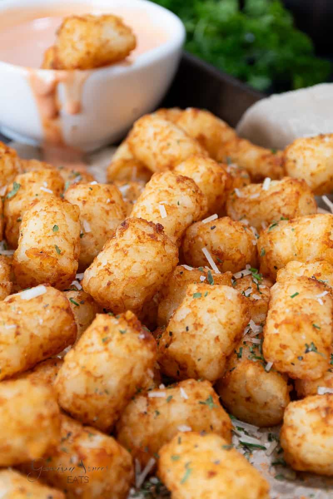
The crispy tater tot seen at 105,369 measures 1.9 cm across.
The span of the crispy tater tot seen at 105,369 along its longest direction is 2.9 cm.
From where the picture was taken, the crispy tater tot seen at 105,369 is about 22.0 cm away.
